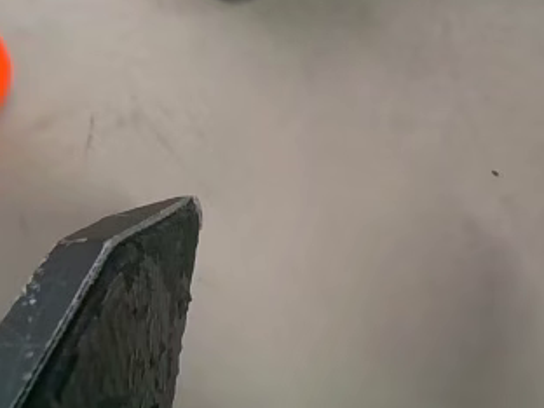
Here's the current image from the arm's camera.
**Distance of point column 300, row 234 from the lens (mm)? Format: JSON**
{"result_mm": 125}

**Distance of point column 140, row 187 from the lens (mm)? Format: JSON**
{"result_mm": 124}

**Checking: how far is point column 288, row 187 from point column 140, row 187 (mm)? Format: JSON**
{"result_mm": 26}

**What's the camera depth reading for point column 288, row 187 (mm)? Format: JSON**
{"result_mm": 129}

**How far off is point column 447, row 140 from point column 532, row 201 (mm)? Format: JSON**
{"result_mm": 22}

